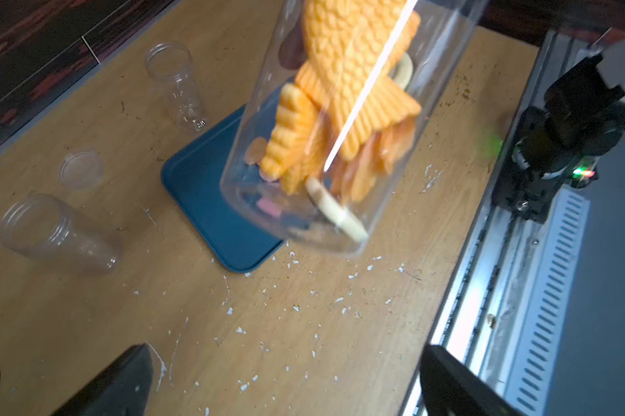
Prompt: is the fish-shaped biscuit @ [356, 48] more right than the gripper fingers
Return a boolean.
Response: true

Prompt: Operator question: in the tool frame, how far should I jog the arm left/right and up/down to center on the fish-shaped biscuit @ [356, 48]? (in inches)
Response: right 0.9, up 3.5

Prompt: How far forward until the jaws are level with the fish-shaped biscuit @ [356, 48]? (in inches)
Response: 1.3

